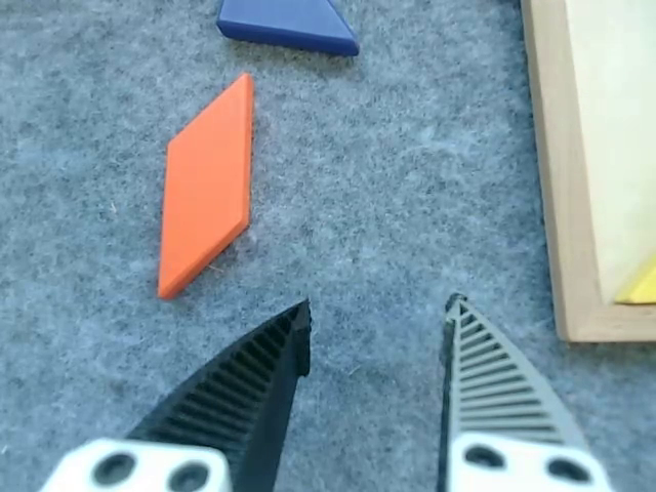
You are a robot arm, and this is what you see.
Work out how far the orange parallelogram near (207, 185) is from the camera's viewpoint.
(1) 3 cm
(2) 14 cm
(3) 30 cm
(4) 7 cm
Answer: (2)
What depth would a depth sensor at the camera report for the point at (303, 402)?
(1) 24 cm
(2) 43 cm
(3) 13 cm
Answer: (3)
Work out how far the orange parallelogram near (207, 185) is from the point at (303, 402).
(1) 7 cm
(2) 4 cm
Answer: (1)
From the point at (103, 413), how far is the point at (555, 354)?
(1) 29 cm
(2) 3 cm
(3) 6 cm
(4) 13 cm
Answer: (4)
